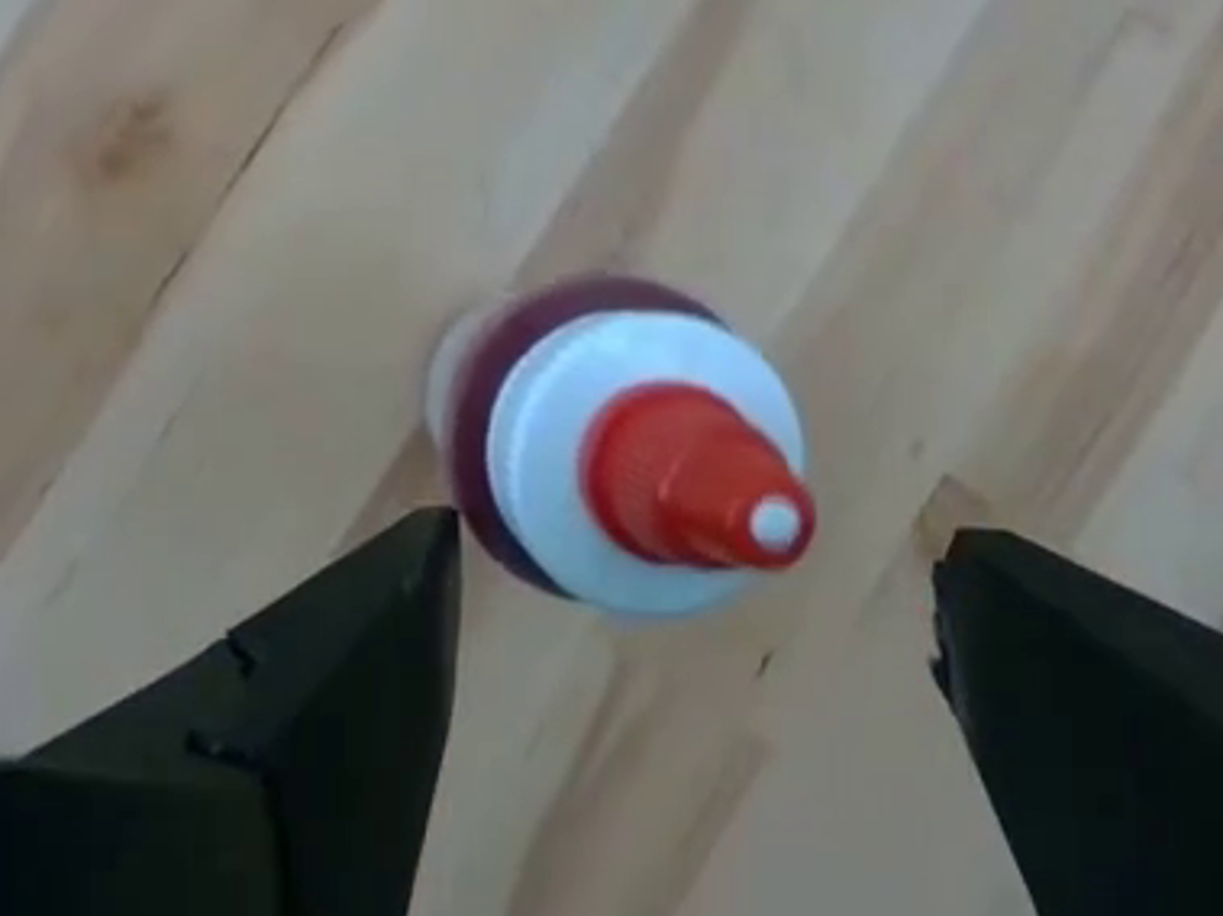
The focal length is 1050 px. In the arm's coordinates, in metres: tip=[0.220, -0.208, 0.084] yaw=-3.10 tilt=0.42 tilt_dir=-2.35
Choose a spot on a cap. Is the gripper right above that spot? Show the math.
Cap: at (695, 495)
Where the gripper would land: (532, 460)
Offset right in the picture: about -0.013 m (measured parallel to the ground, though from here the point appears right of the landing spot)
Offset up in the picture: about 0.013 m (measured parallel to the ground, though from here the point appears below the landing spot)
Picture right, in the arm's axes = (cos(yaw), sin(yaw)) = (cos(-3.10), sin(-3.10)) = (-0.999, -0.042)
Picture up, in the arm's axes = (-sin(yaw), cos(yaw)) = (0.042, -0.999)
Move = offset right * picture right + offset up * picture up = -0.013 * (-0.999, -0.042) + 0.013 * (0.042, -0.999) = (0.014, -0.012) m
Goal = tip + move = (0.220, -0.208) + (0.014, -0.012) = (0.234, -0.220) m
Distance to move = sqrt(0.014^2 + (-0.012)^2) = 0.018 m
Lined up (within 0.02 m)? 0.018 < 0.02, so yes
